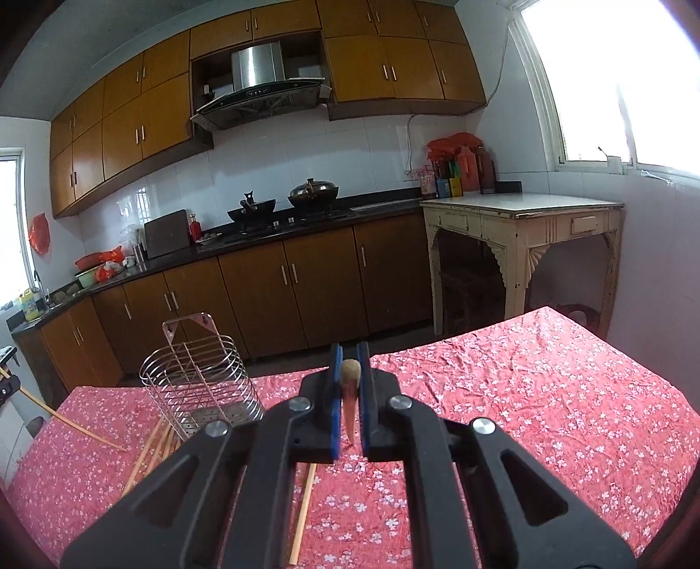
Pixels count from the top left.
Query: From the camera's point of view, which is nearer: pixel [486, 131] or pixel [303, 420]?
Result: pixel [303, 420]
Query: depth from camera for pixel [522, 286]
In meters, please.
Result: Roughly 0.7 m.
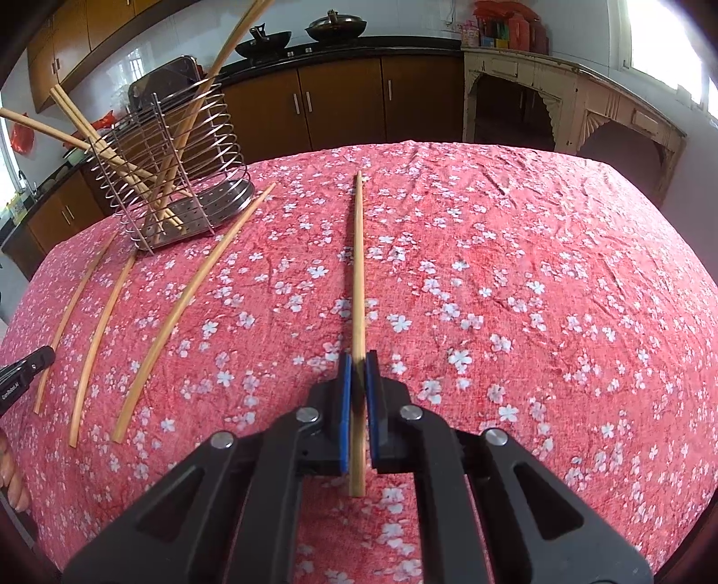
Query: From the camera's point of view, which is nearer: pixel [498, 310] or pixel [238, 450]?
Result: pixel [238, 450]
Query: depth from camera for pixel [381, 227]
In meters, please.
Result: Roughly 0.2 m.
